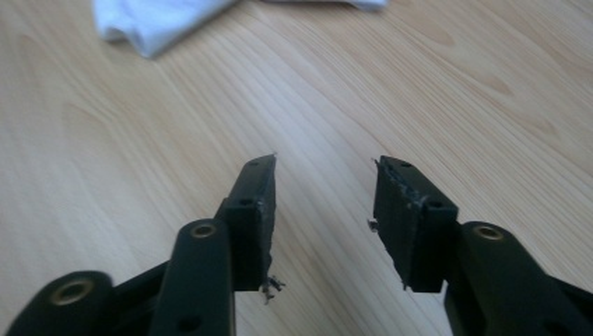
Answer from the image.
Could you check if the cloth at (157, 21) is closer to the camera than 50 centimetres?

yep

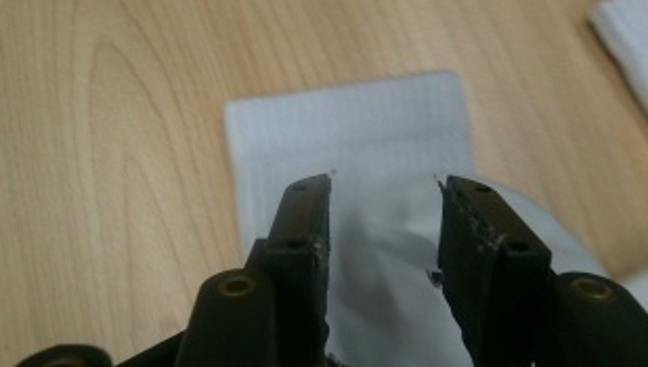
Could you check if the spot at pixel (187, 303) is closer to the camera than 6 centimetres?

nope

